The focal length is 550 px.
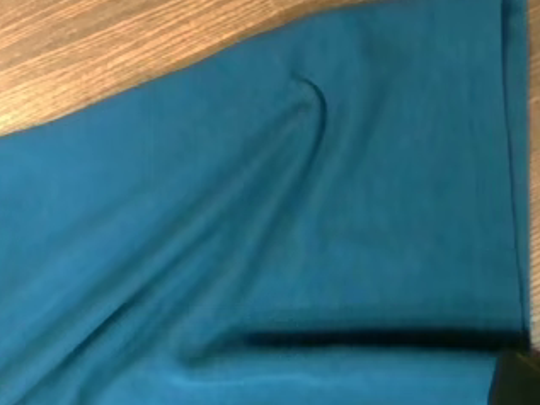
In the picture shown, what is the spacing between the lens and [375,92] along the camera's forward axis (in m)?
0.327

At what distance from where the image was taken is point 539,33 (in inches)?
12.53

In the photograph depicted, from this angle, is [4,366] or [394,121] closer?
[394,121]

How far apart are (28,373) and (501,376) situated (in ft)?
1.092

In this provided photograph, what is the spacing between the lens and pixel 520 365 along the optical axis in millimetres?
92

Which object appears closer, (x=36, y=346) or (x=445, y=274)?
(x=445, y=274)

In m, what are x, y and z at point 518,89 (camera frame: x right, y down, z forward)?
(0.142, -0.065, 0.320)

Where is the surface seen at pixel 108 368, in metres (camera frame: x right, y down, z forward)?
(-0.102, 0.104, 0.348)

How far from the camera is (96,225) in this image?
34.6 centimetres

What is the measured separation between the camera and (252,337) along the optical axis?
1.112 ft

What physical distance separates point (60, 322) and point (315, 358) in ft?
0.533

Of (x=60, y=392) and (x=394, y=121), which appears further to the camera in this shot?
(x=60, y=392)

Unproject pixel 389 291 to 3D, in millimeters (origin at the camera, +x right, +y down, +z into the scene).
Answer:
(69, 52, 331)

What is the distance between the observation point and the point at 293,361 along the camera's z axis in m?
0.337

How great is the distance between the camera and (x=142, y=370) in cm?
34.6

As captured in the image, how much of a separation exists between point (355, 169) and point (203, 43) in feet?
0.397

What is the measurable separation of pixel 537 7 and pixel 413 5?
0.228ft

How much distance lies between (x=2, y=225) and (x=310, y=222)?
0.200 meters

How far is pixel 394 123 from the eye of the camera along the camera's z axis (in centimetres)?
32.7

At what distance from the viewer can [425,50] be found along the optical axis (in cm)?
32.4

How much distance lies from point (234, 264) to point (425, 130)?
5.45 inches
